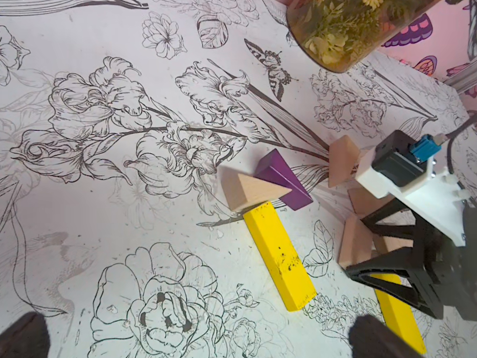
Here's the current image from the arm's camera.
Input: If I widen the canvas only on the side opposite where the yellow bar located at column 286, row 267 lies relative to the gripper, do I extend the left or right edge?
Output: left
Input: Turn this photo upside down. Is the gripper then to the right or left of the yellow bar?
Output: right
